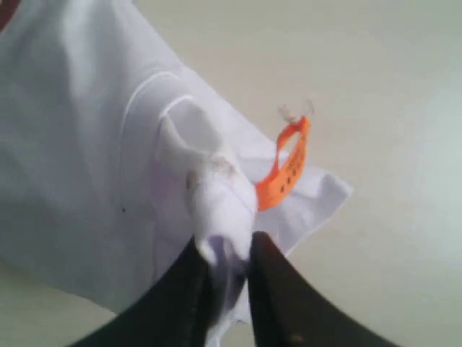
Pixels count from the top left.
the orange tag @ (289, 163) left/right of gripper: right
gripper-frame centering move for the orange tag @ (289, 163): right by 5.8 cm, down by 4.6 cm
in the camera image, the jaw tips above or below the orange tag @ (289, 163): below
